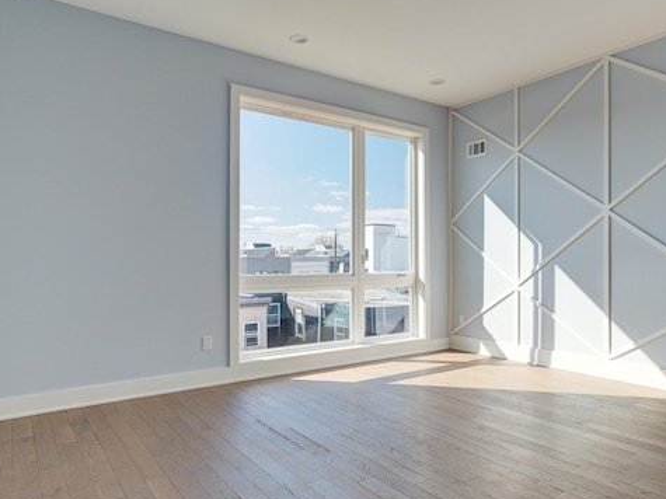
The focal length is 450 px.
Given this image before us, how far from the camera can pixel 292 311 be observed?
4617 millimetres

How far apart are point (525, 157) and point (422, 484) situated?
12.7 ft

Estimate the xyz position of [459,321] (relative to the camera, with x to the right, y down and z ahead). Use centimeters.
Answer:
(157, 91, 570)

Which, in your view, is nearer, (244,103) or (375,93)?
(244,103)

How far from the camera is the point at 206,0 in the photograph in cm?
333

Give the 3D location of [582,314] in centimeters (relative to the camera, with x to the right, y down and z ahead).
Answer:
(242, 64, 449)

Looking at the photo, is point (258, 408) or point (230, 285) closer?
point (258, 408)

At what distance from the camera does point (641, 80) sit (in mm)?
4114

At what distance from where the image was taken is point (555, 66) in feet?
15.2

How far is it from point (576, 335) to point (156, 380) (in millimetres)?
3958

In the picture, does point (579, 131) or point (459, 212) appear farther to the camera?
point (459, 212)

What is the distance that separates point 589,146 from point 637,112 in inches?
17.9

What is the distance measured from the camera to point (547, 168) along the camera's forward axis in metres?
4.79

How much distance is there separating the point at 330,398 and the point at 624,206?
315cm

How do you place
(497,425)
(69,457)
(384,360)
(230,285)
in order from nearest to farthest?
(69,457) → (497,425) → (230,285) → (384,360)

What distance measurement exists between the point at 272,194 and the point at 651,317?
3.59 metres

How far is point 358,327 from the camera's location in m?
5.11

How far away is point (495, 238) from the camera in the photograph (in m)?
5.29

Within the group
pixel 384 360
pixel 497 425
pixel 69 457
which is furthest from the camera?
pixel 384 360

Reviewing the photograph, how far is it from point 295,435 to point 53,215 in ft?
7.65

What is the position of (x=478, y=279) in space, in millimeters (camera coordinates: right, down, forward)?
(1742, 366, 5485)

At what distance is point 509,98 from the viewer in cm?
518

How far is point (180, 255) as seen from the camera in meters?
3.75
